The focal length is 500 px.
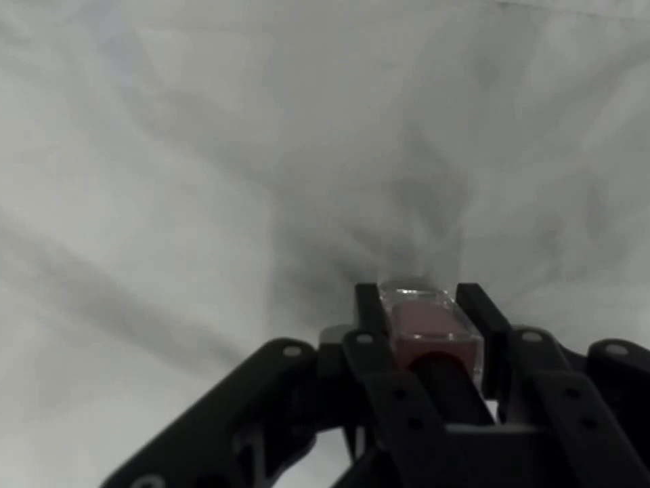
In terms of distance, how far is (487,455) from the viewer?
0.09m

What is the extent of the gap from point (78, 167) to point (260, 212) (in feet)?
0.20

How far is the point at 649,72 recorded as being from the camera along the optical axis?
16.4 cm

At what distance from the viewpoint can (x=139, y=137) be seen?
0.16m

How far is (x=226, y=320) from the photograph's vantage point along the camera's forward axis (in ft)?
0.61

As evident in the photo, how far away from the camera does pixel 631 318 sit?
0.628 feet

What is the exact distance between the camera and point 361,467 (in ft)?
0.28

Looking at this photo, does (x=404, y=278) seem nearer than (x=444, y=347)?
No

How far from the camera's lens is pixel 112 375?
0.626 feet

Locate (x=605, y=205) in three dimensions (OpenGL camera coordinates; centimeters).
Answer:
(10.0, 1.4, -17.7)

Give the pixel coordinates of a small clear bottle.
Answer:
[433, 330]

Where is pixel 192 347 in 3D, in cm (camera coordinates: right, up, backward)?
(-5.0, -3.9, -18.8)

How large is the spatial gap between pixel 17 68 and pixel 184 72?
5.1cm

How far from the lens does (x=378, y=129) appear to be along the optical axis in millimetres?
166

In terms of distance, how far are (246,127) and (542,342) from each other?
110 millimetres

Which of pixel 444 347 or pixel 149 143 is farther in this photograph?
pixel 149 143

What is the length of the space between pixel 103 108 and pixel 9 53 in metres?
0.03
